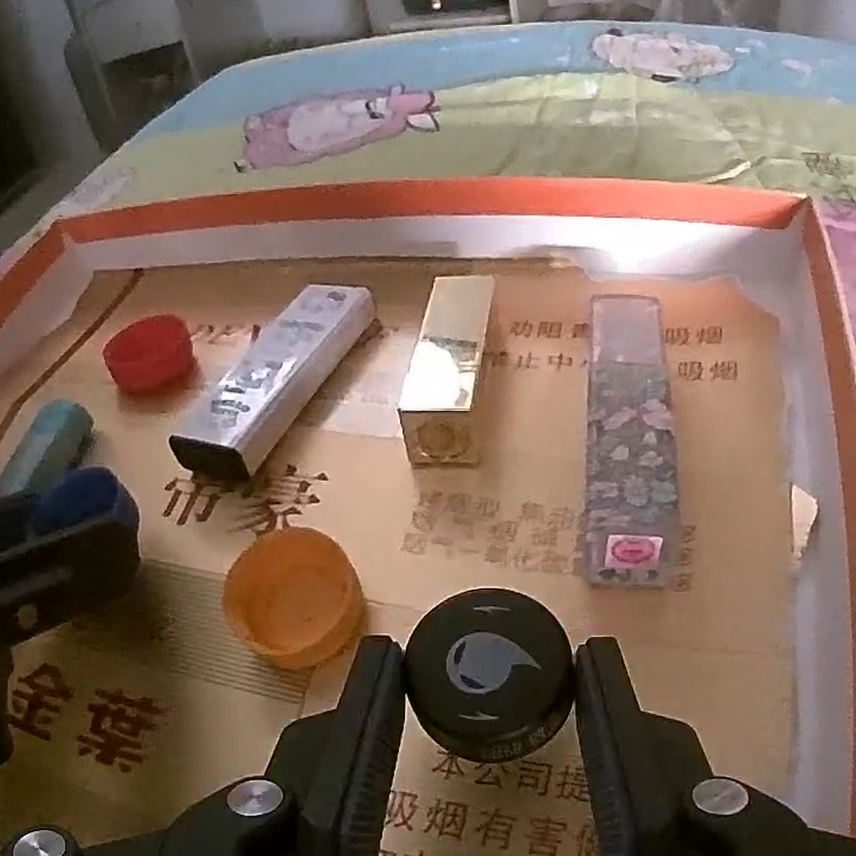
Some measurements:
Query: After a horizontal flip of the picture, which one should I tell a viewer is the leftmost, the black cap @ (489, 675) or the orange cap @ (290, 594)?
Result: the black cap
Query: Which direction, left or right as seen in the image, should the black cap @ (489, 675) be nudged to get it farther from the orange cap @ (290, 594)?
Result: right
